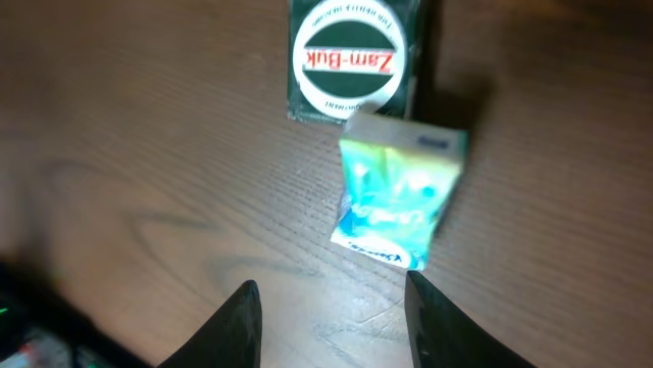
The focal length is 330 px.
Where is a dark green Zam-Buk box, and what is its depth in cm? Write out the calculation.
Pixel: (354, 45)
Opposite edges: (289, 61), (414, 61)
Span in the image = 414 - 289 = 125 px
Physical span ~ 6.2 cm
Distance from the camera = focal length * physical span / span in the image = 330 * 6.2 / 125 = 16.4 cm
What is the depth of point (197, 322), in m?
0.292
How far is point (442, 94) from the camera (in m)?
0.166
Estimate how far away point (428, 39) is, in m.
0.162
